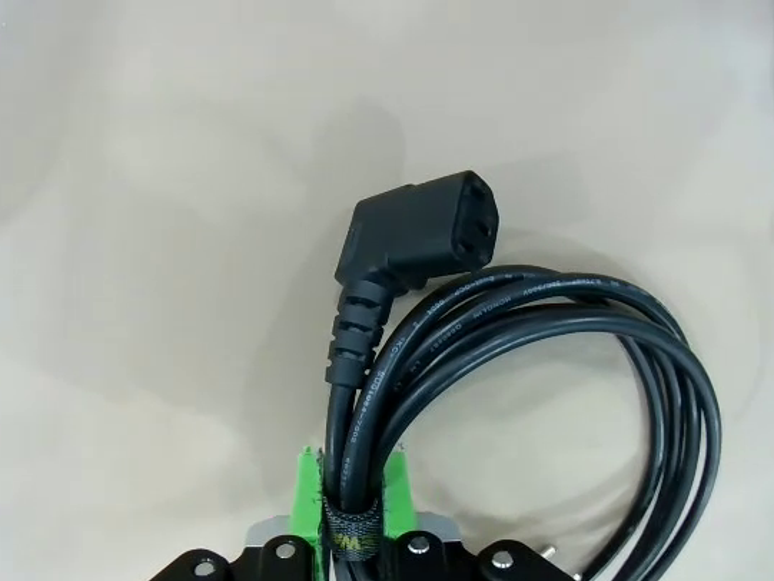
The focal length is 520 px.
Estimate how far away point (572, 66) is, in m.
0.128
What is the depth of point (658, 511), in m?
0.169
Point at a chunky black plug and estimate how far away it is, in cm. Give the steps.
Location: (411, 235)
Edges: (335, 319), (479, 178)
Size in the image = sqrt((479 - 335)**2 + (319 - 178)**2) = 202 px
Actual size ~ 5.0 cm
Depth = focal length * actual size / size in the image = 520 * 5.0 / 202 = 12.9 cm
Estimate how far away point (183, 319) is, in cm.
15.5
